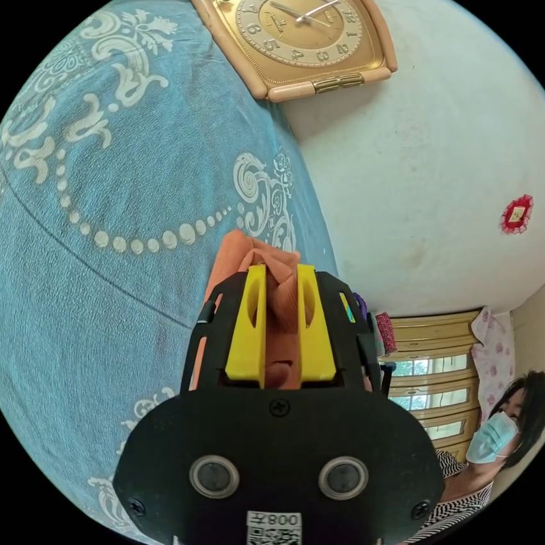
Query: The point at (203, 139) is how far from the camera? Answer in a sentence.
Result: The point at (203, 139) appears at a camera distance of 7.9 inches.
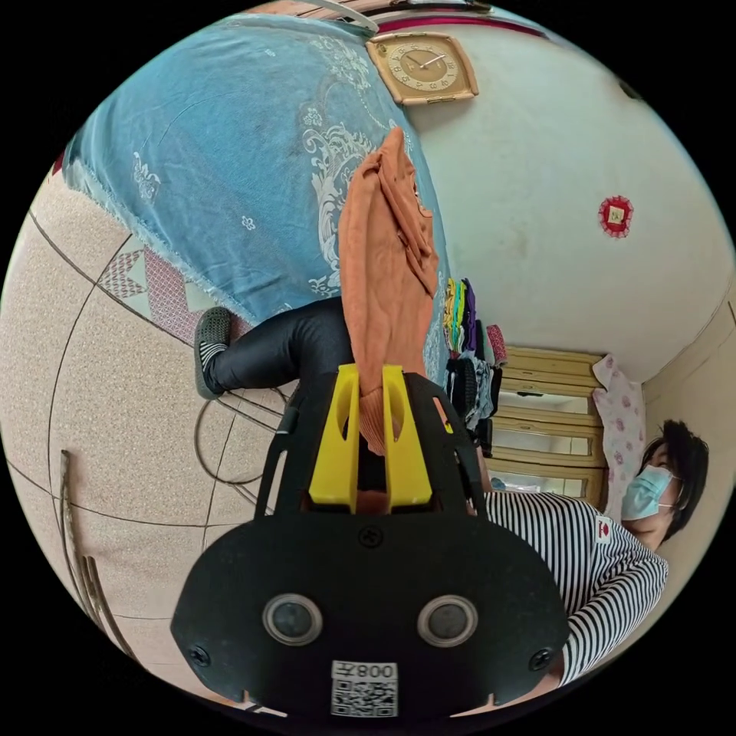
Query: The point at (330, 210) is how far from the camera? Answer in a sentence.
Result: The point at (330, 210) appears at a camera distance of 11.9 inches.
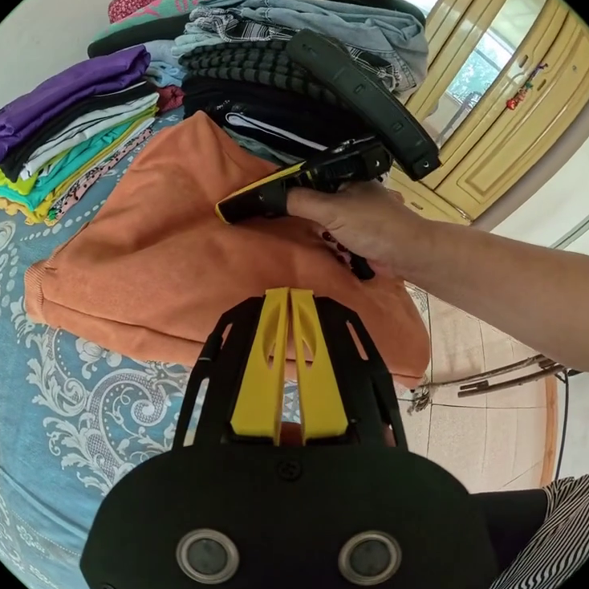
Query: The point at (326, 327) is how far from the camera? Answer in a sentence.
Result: The point at (326, 327) appears at a camera distance of 3.9 inches.
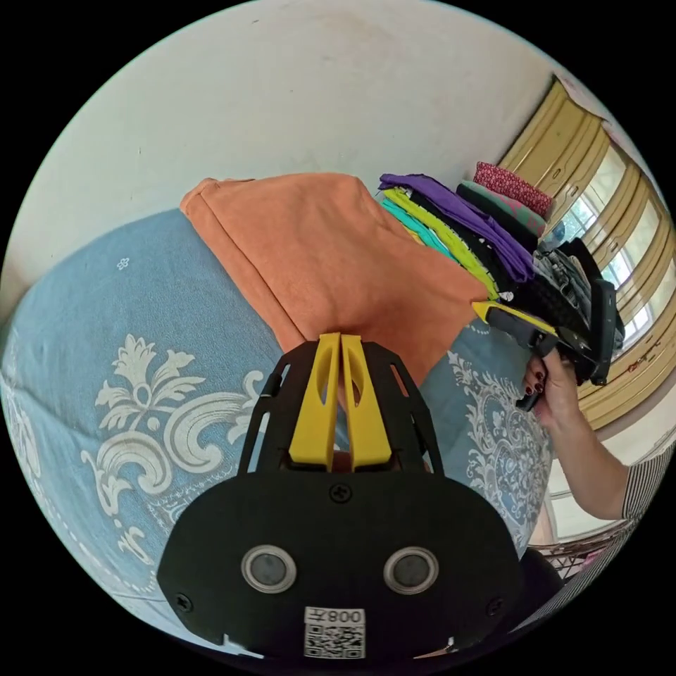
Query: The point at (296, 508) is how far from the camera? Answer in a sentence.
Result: The point at (296, 508) appears at a camera distance of 1.7 inches.
